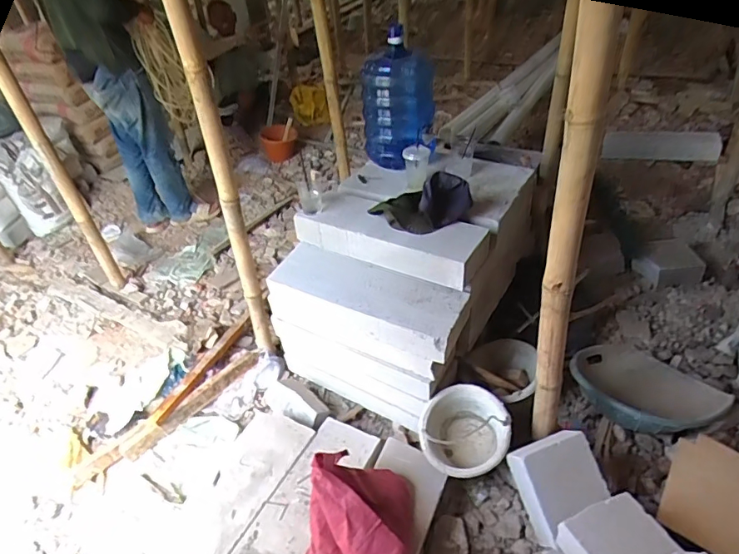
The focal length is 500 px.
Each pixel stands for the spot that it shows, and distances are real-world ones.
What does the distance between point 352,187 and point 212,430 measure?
967mm

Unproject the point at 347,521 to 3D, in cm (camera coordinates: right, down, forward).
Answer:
(-5.3, 58.3, 118.2)

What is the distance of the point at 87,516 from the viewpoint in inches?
60.54

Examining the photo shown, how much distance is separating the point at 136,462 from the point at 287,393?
52.5cm

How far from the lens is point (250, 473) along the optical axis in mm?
1467

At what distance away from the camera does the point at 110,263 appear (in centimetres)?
217.1

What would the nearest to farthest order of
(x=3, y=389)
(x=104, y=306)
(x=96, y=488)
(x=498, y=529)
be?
(x=498, y=529) < (x=96, y=488) < (x=3, y=389) < (x=104, y=306)

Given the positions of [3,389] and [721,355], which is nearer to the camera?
[721,355]

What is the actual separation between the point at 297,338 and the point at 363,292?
15.42 inches

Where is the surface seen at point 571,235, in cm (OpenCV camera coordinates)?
(42.7, -8.7, 104.7)

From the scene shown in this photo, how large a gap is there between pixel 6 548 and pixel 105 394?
0.53 meters

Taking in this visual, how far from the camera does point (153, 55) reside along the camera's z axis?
2098 mm

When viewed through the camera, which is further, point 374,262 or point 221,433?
point 221,433

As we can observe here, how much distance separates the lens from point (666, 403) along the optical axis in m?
1.56

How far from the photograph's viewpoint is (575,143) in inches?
34.93

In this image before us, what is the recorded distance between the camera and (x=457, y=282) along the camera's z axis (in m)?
1.40

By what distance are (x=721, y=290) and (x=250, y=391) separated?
6.097ft

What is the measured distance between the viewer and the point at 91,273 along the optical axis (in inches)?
94.06

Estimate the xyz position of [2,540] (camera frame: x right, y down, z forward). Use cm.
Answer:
(-111.8, 80.1, 150.7)

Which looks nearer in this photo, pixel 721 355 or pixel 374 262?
pixel 374 262

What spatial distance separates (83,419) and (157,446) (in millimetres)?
344

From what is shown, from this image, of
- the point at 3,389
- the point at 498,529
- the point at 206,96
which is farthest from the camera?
the point at 3,389

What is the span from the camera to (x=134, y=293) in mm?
2218
